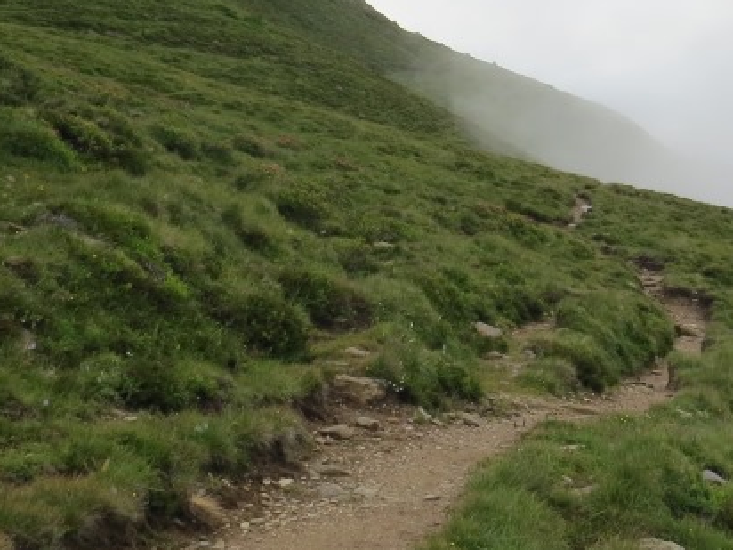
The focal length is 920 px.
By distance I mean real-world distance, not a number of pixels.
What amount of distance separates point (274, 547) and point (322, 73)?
4245 centimetres

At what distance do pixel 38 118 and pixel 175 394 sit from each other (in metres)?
8.94

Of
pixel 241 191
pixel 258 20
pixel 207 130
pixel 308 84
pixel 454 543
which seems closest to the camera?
pixel 454 543

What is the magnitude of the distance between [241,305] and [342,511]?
16.1ft

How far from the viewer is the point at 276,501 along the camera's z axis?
10.7 meters

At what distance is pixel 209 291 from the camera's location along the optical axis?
1476 cm

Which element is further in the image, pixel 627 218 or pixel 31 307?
pixel 627 218

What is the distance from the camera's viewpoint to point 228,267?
1583cm

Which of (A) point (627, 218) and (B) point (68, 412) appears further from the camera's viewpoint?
(A) point (627, 218)

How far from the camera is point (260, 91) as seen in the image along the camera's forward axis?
41020 millimetres

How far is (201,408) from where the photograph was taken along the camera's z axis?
11.9 metres

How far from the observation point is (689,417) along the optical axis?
1610cm

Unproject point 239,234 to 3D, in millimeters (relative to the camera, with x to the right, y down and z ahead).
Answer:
(-2445, -861, 18152)

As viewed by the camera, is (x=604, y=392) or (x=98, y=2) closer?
(x=604, y=392)

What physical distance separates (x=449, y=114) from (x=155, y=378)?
4568 centimetres

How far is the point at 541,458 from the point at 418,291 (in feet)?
22.1

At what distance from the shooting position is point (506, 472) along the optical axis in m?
11.7

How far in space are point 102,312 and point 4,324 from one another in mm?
1536

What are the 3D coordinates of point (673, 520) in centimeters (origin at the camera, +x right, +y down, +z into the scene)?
(363, 284, 1096)

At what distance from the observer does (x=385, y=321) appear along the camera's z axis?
16.7m

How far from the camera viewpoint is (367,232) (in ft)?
71.7

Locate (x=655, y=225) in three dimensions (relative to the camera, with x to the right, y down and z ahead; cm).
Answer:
(1183, -210, 3677)

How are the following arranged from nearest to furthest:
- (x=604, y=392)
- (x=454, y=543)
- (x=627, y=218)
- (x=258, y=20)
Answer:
(x=454, y=543)
(x=604, y=392)
(x=627, y=218)
(x=258, y=20)
